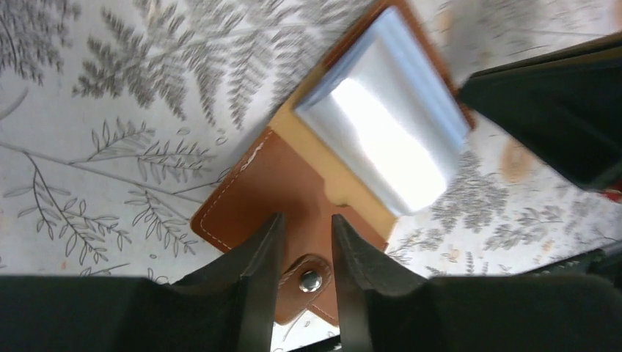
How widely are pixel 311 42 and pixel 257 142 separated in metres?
0.06

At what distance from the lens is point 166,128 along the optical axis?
0.444ft

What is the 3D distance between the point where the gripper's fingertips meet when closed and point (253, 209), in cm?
2.6

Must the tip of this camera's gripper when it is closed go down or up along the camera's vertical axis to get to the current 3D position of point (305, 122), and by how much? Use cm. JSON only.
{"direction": "up", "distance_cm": 4.7}

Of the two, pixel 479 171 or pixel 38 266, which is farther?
pixel 479 171

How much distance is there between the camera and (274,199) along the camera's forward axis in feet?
0.51

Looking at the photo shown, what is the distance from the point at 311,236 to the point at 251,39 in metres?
0.10

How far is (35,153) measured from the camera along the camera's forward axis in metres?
0.12

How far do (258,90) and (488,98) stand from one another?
12.2 cm

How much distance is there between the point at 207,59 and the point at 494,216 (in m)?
0.24

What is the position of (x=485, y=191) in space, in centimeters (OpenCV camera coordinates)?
(13.2, 0.9, 23.8)

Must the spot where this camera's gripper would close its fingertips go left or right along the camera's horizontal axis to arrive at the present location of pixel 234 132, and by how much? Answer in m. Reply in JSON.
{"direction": "left", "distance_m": 0.035}

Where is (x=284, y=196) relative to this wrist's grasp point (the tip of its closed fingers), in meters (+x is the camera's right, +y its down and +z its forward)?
(-0.012, -0.010, 0.007)

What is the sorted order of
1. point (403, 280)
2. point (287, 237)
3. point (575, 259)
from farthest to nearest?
1. point (575, 259)
2. point (287, 237)
3. point (403, 280)

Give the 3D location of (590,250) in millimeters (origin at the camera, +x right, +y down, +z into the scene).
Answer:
(299, 77, 336)

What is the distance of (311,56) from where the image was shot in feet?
0.51

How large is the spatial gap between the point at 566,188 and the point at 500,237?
0.09 m

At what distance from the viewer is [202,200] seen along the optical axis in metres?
0.15

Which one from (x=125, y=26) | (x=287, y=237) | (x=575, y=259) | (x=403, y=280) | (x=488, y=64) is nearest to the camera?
(x=403, y=280)

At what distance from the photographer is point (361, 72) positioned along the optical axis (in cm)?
14.5

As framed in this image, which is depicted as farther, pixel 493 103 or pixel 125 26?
pixel 493 103

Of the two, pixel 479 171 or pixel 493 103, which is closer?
pixel 493 103

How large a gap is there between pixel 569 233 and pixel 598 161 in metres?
0.21

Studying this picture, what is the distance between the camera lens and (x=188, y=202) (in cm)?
14.6

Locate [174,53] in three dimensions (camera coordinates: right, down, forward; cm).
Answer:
(-5.7, -5.2, 13.1)

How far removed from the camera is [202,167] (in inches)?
5.73

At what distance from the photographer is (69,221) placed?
127 mm
